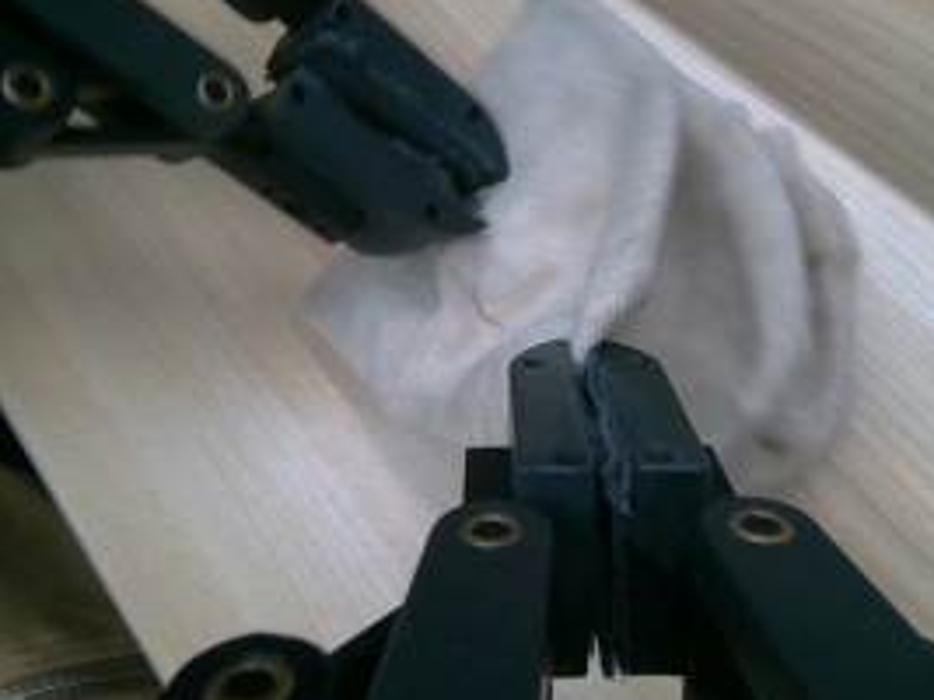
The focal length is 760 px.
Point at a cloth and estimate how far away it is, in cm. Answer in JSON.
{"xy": [739, 285], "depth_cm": 10.4}
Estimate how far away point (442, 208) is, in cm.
11.9
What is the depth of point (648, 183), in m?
0.098
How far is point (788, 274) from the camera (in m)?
0.106
